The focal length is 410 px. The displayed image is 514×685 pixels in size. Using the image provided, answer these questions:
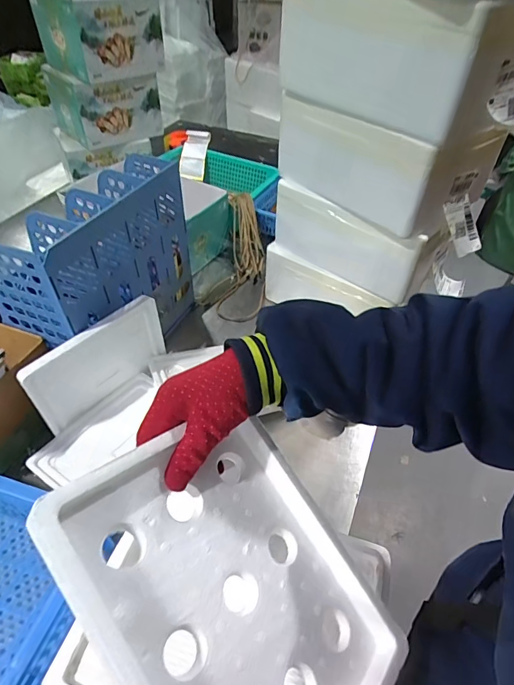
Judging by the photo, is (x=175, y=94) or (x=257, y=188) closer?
(x=257, y=188)

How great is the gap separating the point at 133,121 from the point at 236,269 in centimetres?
47.4

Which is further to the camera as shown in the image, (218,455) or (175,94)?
(175,94)

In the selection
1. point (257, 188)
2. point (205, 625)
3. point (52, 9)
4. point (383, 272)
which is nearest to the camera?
point (205, 625)

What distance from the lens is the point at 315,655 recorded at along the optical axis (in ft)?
1.001

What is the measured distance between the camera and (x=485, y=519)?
1.217 meters

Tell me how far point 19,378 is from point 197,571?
0.386 meters

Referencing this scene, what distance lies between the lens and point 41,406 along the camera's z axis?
579 millimetres

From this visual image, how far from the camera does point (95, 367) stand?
629mm

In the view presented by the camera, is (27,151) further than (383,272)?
Yes

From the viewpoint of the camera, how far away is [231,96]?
198.8cm

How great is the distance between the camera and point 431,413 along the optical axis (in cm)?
32.7

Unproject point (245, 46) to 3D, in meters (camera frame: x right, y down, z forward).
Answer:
(-0.046, -1.257, 1.797)

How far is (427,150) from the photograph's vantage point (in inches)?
20.13

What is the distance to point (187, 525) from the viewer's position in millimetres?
311

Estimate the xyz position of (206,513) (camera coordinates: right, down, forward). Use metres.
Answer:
(-0.041, 0.138, 0.323)

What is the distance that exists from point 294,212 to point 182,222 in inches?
8.09

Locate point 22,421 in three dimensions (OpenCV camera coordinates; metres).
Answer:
(-0.378, 0.129, 0.665)

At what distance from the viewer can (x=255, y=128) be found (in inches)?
81.78

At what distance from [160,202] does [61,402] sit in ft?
1.157

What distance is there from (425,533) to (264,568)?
1168mm

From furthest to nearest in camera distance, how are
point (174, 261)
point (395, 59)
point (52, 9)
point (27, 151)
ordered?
1. point (27, 151)
2. point (52, 9)
3. point (174, 261)
4. point (395, 59)

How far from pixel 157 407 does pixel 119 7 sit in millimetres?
953
